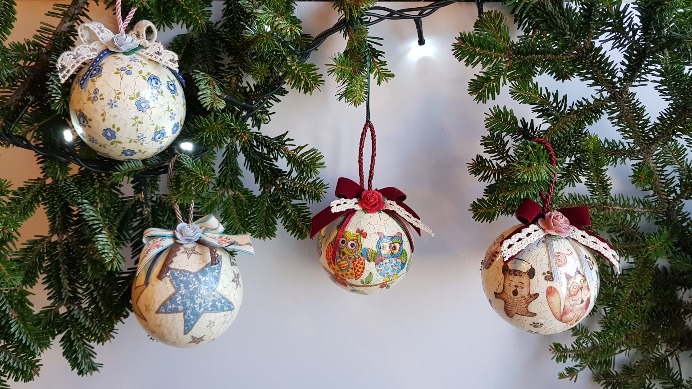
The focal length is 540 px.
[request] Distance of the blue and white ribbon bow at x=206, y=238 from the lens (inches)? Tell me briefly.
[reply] The depth of the blue and white ribbon bow at x=206, y=238 is 14.9 inches.
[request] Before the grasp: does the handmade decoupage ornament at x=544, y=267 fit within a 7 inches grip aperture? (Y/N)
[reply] Y.
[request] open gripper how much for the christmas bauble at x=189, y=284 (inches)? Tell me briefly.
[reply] Width-wise, the christmas bauble at x=189, y=284 comes in at 2.9 inches.
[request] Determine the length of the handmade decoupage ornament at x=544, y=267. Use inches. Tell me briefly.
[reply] The real-world length of the handmade decoupage ornament at x=544, y=267 comes to approximately 4.9 inches.
